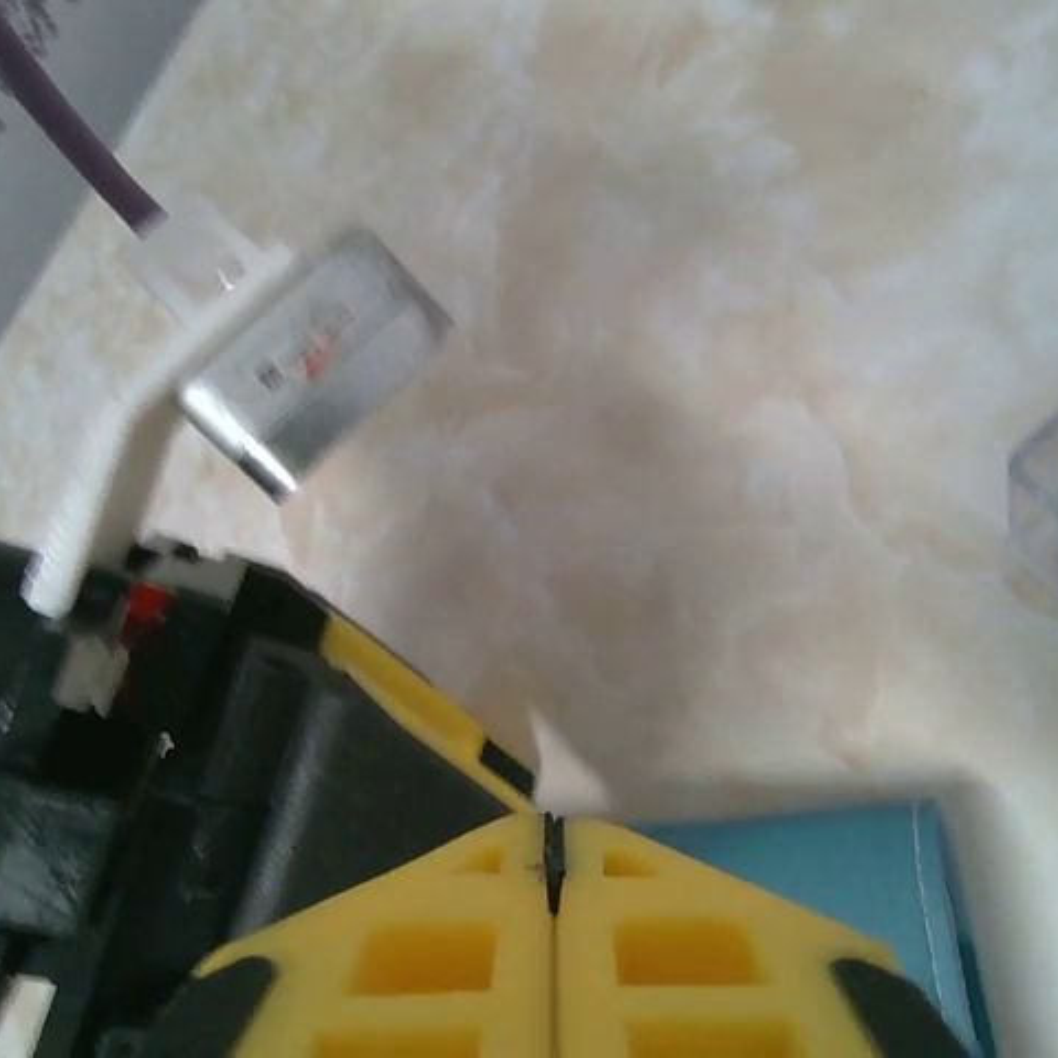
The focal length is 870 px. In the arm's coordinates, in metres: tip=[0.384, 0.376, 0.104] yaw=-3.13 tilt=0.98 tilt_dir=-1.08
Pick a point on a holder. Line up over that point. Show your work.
Holder: pixel (838, 882)
Where the gripper would land: (796, 872)
Error right in the image ≈ 0.008 m
Error up in the image ≈ -0.001 m
Image right, in the arm's axes = (cos(yaw), sin(yaw)) = (cos(-3.13), sin(-3.13)) = (-1.000, -0.012)
Image up, in the arm's axes = (-sin(yaw), cos(yaw)) = (0.012, -1.000)
Move = error right × image right + error up × image up = 0.008 × (-1.000, -0.012) + (-0.001) × (0.012, -1.000) = (-0.008, 0.001) m
Goal = tip + move = (0.384, 0.376) + (-0.008, 0.001) = (0.376, 0.377) m
Length of the move = √((-0.008)² + 0.001²) = 0.008 m
Lined up to begin with (within 0.02 m)? 0.008 < 0.02, so yes
